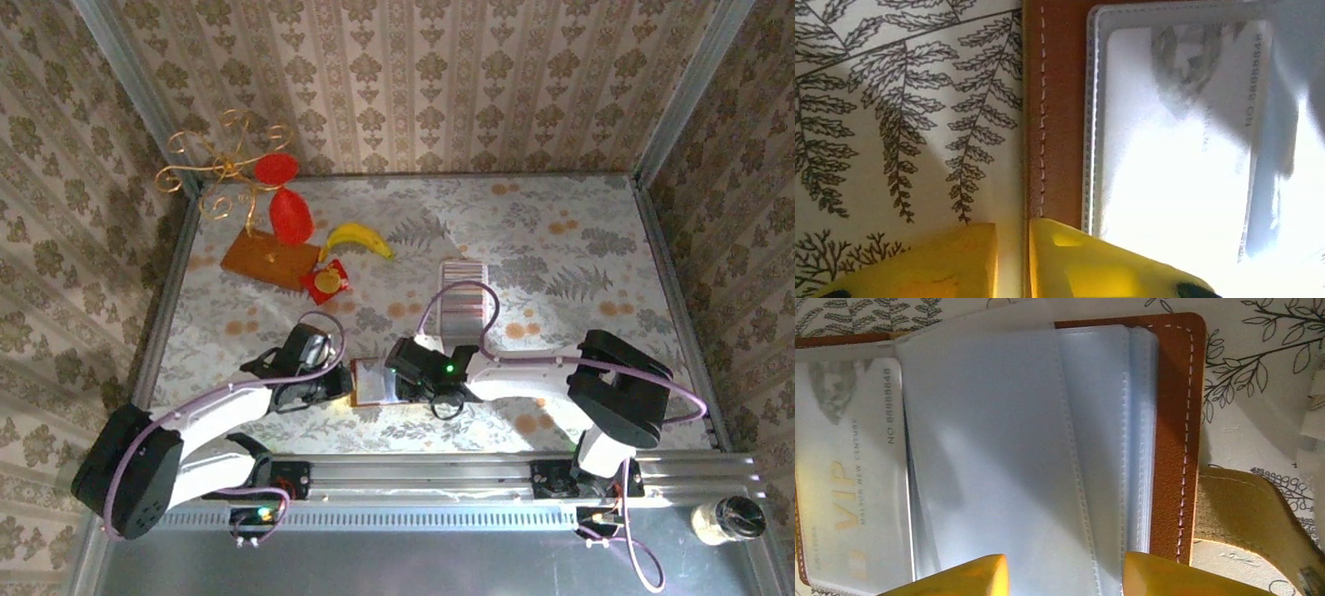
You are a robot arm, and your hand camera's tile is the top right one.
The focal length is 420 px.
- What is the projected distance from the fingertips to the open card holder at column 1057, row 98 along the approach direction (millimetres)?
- 11 millimetres.
